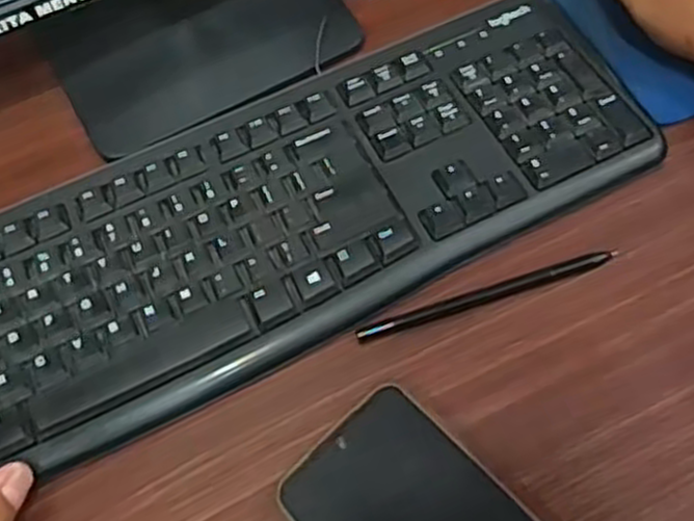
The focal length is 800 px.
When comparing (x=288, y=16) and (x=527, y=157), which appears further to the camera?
(x=288, y=16)

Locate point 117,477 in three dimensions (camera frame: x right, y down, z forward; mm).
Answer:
(-106, 98, 395)

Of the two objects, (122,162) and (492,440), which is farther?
(122,162)

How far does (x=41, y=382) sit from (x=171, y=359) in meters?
0.06

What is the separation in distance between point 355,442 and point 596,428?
0.11 metres

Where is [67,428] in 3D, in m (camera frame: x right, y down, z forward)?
(-0.133, 0.077, 0.399)

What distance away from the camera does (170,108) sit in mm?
491

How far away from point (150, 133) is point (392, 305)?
0.618ft

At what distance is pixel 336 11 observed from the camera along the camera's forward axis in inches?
20.67

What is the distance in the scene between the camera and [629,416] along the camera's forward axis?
38.9 cm

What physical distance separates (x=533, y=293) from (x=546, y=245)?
0.093 feet

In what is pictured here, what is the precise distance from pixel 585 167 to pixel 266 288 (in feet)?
0.60

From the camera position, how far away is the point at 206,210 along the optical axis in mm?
442

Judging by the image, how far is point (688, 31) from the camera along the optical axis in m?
0.45

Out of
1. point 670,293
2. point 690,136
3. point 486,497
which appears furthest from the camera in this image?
point 690,136

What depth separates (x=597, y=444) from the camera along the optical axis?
0.38 m

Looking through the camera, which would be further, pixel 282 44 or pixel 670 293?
pixel 282 44

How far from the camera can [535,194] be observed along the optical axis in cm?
43.4

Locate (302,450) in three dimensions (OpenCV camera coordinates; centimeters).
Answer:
(-2.0, 8.5, 38.9)

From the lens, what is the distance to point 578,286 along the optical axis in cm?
41.9

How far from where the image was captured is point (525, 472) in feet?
1.25

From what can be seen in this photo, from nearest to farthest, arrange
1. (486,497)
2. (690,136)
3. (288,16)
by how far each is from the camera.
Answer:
(486,497)
(690,136)
(288,16)

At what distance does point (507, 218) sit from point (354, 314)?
0.315 ft
